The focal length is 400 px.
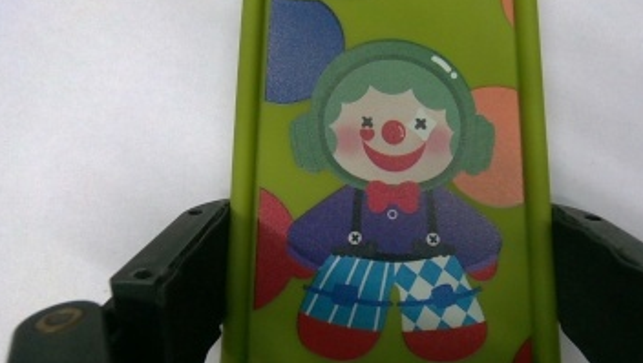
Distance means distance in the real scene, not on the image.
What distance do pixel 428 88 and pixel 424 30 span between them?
0.56 inches

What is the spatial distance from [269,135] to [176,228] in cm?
2.6

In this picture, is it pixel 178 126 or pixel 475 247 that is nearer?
pixel 475 247

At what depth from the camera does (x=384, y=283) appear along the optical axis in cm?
7.6

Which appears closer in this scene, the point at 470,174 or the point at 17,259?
the point at 470,174

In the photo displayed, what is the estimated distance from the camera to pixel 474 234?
7.8cm

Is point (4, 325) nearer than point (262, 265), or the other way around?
point (262, 265)

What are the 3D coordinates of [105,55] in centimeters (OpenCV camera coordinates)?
(-6.1, -3.6, 11.7)

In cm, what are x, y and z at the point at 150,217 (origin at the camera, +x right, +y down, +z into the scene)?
(-4.5, 1.0, 10.8)

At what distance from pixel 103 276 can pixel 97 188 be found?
2.3 centimetres

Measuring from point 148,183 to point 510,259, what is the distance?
91 mm

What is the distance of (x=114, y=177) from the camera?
11.1 cm

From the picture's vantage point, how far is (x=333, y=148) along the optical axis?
8.2 cm

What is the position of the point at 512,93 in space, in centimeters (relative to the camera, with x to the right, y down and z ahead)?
(4.2, -1.9, 8.5)

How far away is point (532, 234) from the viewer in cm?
7.7

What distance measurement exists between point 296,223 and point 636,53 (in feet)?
0.344

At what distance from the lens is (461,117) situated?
8.4 cm

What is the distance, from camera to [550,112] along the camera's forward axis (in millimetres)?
104

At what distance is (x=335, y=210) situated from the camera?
0.261 feet

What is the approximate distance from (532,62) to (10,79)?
13.8 cm

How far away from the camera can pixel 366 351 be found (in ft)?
0.240
